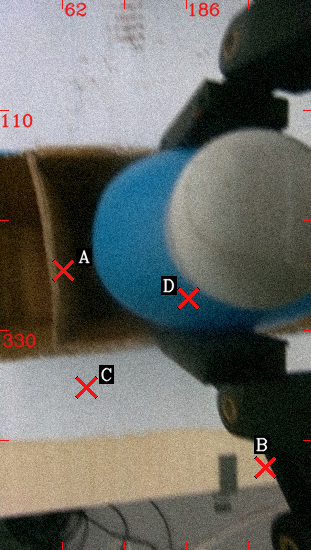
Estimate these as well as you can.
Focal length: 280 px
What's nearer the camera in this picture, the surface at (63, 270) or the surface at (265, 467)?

the surface at (63, 270)

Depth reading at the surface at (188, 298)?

3.0 inches

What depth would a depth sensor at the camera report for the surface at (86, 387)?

11.9 inches

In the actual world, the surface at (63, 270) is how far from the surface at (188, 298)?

4.0 inches

